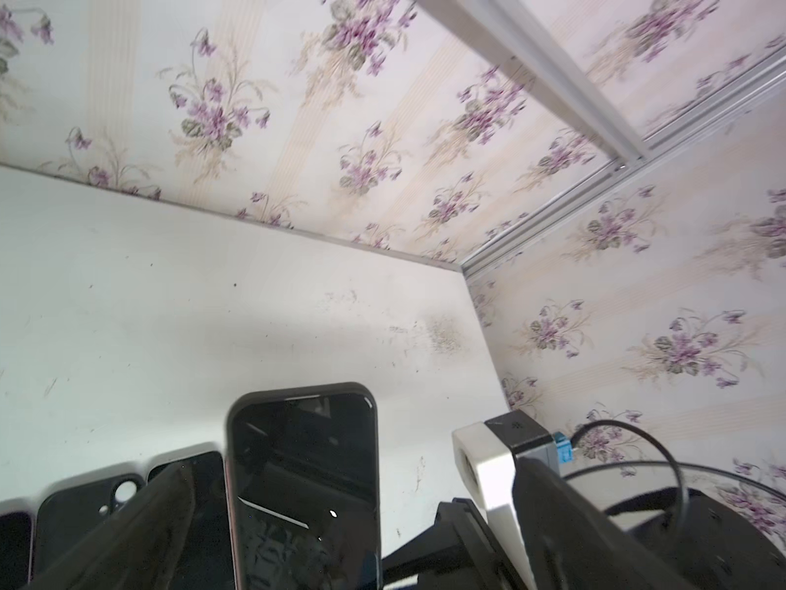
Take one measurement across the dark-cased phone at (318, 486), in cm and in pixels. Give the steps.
Actual size ≈ 7.4 cm
Edge pixels: (228, 489), (378, 485)
Apparent size = √((378 - 228)² + (489 - 485)²) = 150 px
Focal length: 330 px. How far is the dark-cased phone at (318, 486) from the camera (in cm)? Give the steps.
Distance = focal length × actual size / apparent size = 330 × 7.4 / 150 = 16.3 cm
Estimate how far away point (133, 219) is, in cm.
42.1
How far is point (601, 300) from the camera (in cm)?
65.9
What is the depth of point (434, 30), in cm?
39.2
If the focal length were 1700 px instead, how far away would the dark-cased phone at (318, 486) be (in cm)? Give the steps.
Distance = focal length × actual size / apparent size = 1700 × 7.4 / 150 = 83.9 cm
